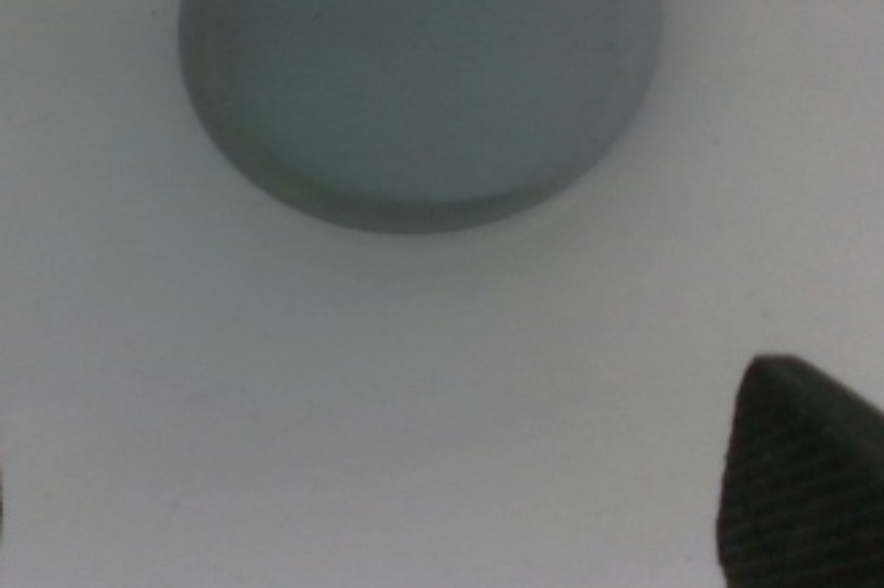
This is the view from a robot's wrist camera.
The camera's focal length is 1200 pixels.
Q1. The grey bowl at pixel (419, 6) sits on which side of the fingers, left or right?
A1. right

Q2. Tool tip moves 20 in along its heading. Still short of the grey bowl at pixel (419, 6) afterwards?
A2. no

